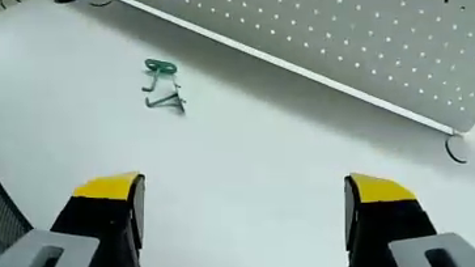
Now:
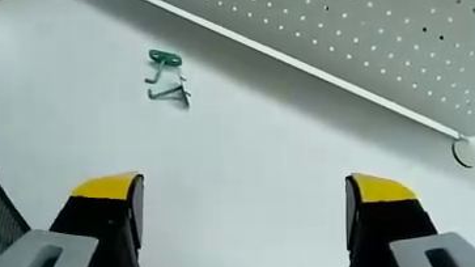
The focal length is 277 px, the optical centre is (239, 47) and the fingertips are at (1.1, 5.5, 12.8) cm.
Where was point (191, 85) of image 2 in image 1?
[186, 92]
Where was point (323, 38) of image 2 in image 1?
[314, 41]
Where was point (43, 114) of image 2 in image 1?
[45, 124]
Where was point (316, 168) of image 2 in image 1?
[312, 169]
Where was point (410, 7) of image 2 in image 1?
[398, 8]
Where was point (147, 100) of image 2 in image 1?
[144, 107]
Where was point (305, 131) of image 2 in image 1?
[299, 133]
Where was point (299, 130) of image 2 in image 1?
[293, 132]
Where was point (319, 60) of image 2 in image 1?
[312, 63]
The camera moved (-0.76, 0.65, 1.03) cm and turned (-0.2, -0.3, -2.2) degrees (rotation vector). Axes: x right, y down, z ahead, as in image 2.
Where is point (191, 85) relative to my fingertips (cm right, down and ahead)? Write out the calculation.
Same point in image 1: (186, 92)
Lens distortion: small
Corrected for the turn = (186, 92) rotated by (0.2, 0.3, 2.2) degrees = (186, 89)
Shift in x = 186 - 191 = -5 px, too small to triangulate
Estimated depth ~ 32.6 cm
Right of the camera ~ -5.8 cm
Down from the camera ~ 4.6 cm
Offset = (right, down, depth) - fingertips = (-5.8, 4.6, 32.6) - (1.1, 5.5, 12.8) = (-6.9, -0.9, 19.8) cm
Is that point where the fingertips would close? no
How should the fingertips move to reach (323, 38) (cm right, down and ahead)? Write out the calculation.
Same point in image 1: (314, 41)
Lens distortion: small
Corrected for the turn = (314, 41) rotated by (0.2, 0.3, 2.2) degrees = (316, 43)
Shift in x = 316 - 323 = -7 px, too small to triangulate
Estimated depth ~ 35.9 cm
Right of the camera ~ 11.3 cm
Down from the camera ~ -1.2 cm
Offset = (right, down, depth) - fingertips = (11.3, -1.2, 35.9) - (1.1, 5.5, 12.8) = (10.2, -6.7, 23.1) cm
Is that point where the fingertips would close? no
